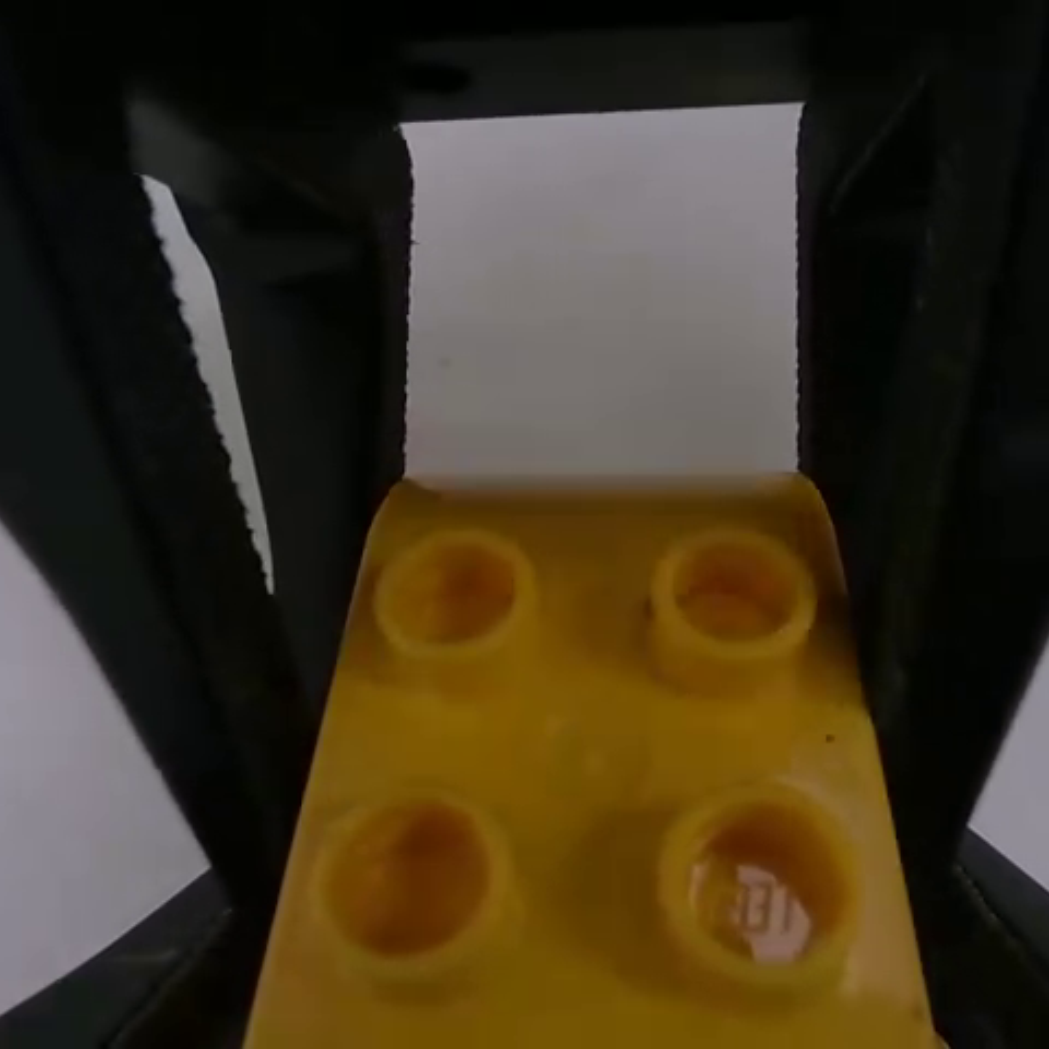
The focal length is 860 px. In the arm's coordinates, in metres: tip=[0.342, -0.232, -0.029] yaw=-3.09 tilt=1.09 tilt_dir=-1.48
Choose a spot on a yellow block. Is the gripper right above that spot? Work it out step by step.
Yellow block: at (586, 733)
Going straight down, the gripper lands at: (604, 842)
Error right in the picture ≈ 0.002 m
Error up in the picture ≈ -0.005 m (measured in the arm's xy plane; from this camera angle, the point appears above the landing spot)
Picture right, in the arm's axes = (cos(yaw), sin(yaw)) = (cos(-3.09), sin(-3.09)) = (-0.999, -0.052)
Picture up, in the arm's axes = (-sin(yaw), cos(yaw)) = (0.052, -0.999)
Move = error right · picture right + error up · picture up = 0.002 · (-0.999, -0.052) + (-0.005) · (0.052, -0.999) = (-0.002, 0.005) m
Goal = tip + move = (0.342, -0.232) + (-0.002, 0.005) = (0.340, -0.227) m
Distance to move = √((-0.002)² + 0.005²) = 0.005 m
Lined up (within 0.02 m)? 0.005 < 0.02, so yes
